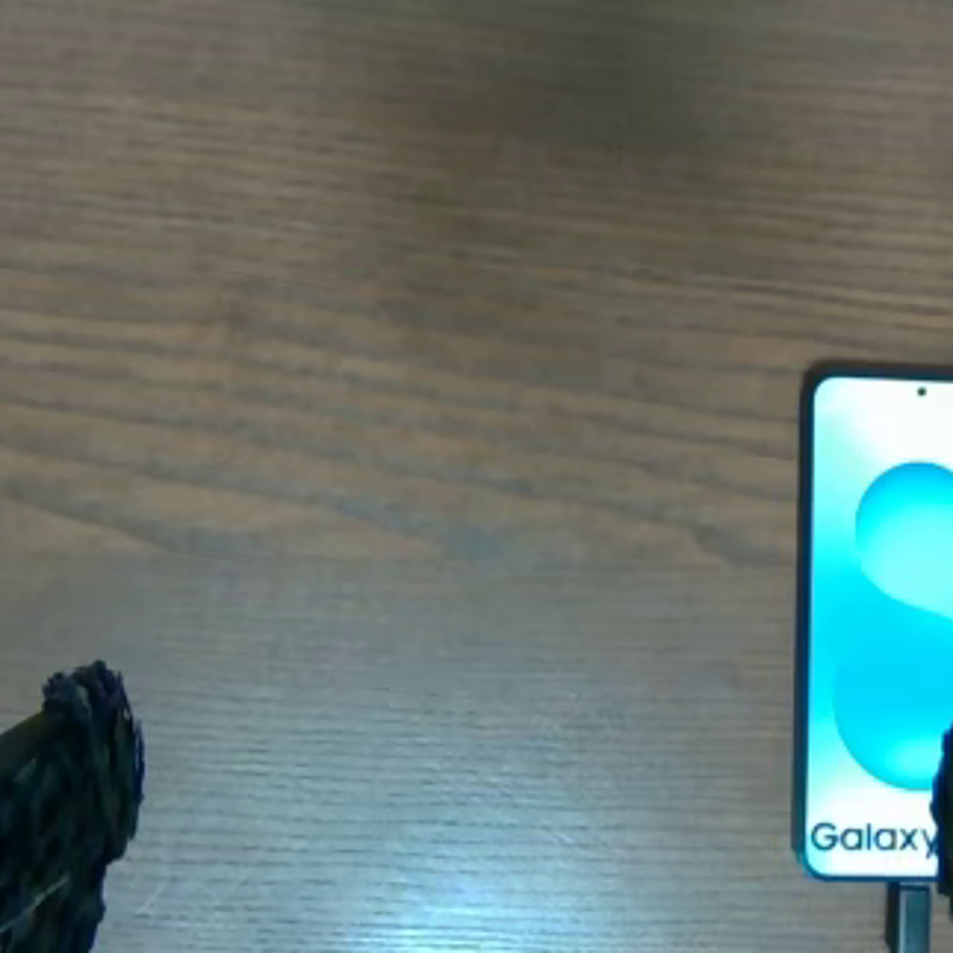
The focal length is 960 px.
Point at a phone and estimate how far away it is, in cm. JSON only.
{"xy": [916, 432], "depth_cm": 30.6}
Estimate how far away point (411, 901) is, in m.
0.286
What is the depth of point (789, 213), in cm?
31.7
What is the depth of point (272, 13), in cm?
30.5
